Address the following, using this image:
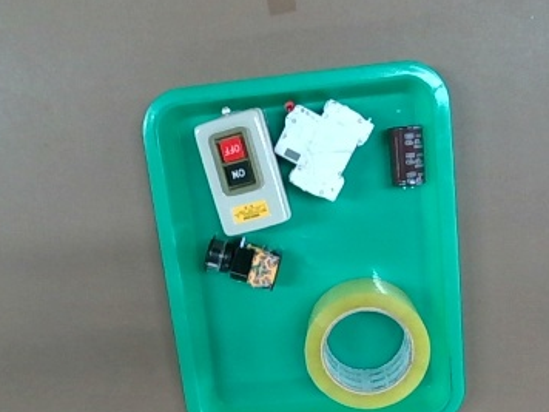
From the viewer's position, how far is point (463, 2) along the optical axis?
52.2 centimetres

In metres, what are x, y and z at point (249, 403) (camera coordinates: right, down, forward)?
(-0.025, 0.197, 0.580)

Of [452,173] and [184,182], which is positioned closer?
[452,173]

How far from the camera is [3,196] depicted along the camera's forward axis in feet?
1.888

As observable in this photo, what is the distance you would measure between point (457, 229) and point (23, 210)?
0.404m

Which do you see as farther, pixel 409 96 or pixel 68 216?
pixel 68 216

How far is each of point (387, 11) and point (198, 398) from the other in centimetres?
39.0

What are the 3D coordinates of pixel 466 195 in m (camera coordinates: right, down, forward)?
(0.175, -0.009, 0.542)

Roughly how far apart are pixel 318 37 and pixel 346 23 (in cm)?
2.6

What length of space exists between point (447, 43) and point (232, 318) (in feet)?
1.038

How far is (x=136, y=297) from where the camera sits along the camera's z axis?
0.579 metres

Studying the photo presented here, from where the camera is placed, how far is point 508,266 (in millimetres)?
548

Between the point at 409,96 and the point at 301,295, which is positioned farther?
the point at 301,295

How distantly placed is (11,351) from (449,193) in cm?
45.3

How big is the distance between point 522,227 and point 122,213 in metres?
0.371

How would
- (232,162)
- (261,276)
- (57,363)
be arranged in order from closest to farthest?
(232,162) < (261,276) < (57,363)

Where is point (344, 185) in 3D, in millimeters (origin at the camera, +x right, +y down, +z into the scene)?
(64, -17, 548)

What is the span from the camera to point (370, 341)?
567 millimetres

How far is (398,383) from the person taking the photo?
1.709 feet

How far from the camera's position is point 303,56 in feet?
1.764

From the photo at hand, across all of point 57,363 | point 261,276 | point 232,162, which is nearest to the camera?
point 232,162

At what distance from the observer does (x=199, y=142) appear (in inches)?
19.86

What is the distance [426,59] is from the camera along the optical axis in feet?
1.739
